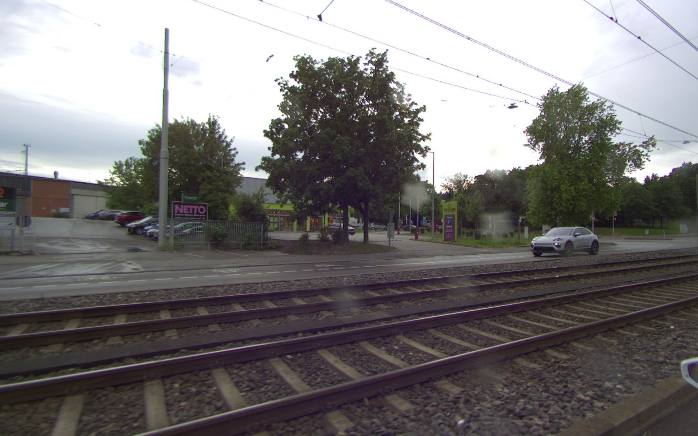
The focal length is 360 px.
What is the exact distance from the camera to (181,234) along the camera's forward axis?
866 inches

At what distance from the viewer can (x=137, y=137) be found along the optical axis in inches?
1557

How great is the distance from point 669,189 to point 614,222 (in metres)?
9.77

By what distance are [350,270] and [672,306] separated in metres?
8.31

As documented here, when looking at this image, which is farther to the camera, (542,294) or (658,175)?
(658,175)

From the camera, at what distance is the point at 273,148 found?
22.8 metres

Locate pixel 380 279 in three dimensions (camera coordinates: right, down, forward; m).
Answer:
(0.79, 1.58, 9.98)

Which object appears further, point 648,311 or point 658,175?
point 658,175

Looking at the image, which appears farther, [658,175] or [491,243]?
[658,175]

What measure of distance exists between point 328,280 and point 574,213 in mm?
38316

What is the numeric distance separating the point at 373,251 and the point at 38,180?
82561 mm

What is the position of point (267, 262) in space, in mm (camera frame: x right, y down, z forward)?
(-3747, 1793, 15959)

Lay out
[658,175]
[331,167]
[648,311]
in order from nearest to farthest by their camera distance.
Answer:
[648,311], [331,167], [658,175]

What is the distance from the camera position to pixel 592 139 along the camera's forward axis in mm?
37352

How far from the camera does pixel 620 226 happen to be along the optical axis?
207ft

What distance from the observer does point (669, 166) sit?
77.7m

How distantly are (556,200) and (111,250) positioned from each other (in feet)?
127

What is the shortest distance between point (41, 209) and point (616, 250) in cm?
9361

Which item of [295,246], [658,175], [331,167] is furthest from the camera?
[658,175]

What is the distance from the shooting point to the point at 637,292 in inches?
358

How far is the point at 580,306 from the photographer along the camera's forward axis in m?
7.38

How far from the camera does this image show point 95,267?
13.3 metres

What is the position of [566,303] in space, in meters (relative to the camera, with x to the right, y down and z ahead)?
(4.56, 1.68, 7.57)
